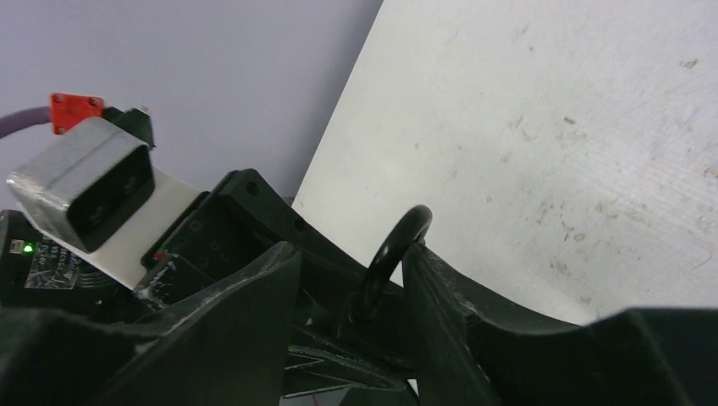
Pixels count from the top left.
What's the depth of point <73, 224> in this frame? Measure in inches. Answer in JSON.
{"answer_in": 5.4}
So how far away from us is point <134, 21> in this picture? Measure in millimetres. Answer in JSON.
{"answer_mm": 501}
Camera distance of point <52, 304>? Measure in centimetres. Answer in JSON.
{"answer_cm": 18.7}
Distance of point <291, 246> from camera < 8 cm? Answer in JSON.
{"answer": false}
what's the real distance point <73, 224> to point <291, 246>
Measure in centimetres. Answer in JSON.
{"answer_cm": 8.3}
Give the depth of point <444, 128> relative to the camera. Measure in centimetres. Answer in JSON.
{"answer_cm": 47.1}
